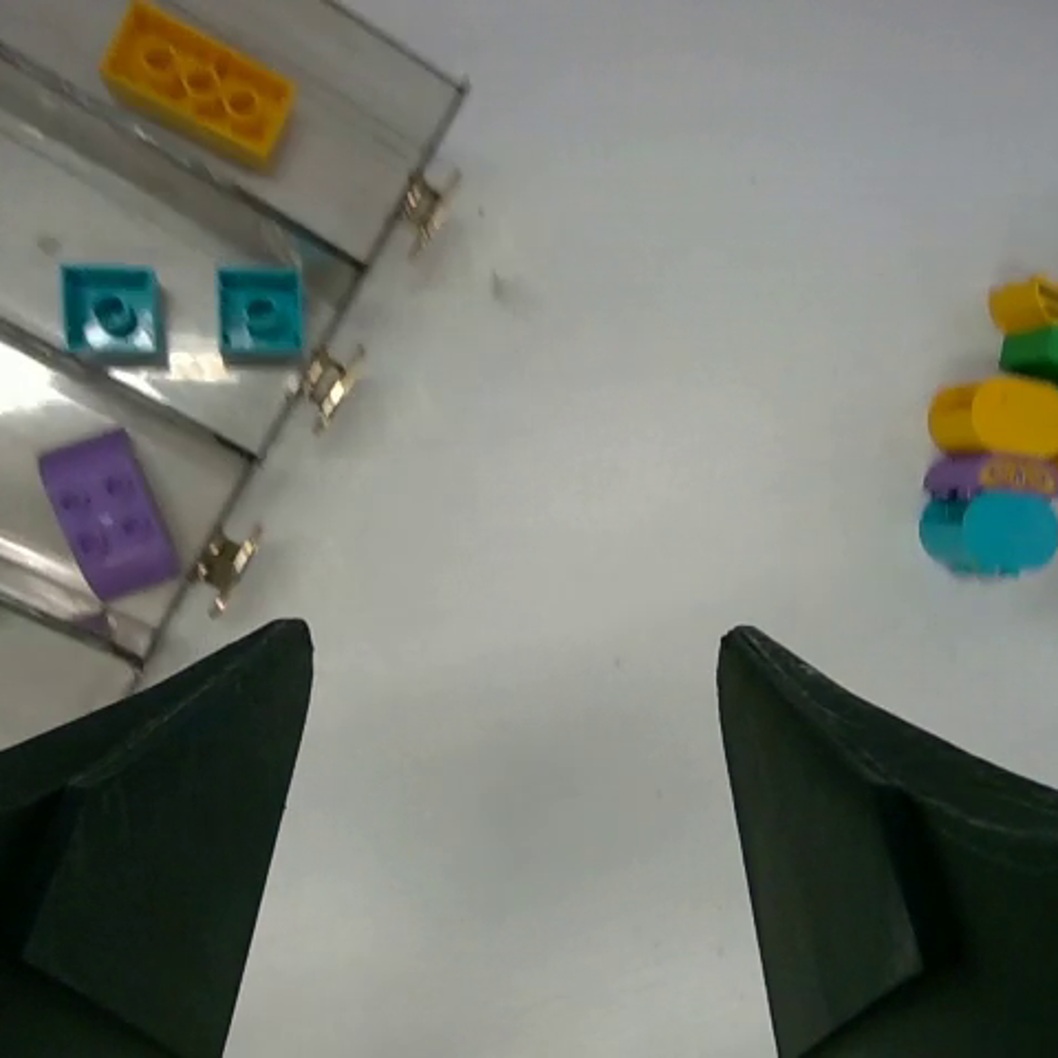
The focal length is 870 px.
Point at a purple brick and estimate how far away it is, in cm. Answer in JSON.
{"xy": [111, 514], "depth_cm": 31.6}
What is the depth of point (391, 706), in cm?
37.3
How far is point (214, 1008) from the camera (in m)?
0.108
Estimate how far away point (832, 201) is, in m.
0.430
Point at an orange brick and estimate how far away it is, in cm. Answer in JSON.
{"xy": [199, 82], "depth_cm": 32.6}
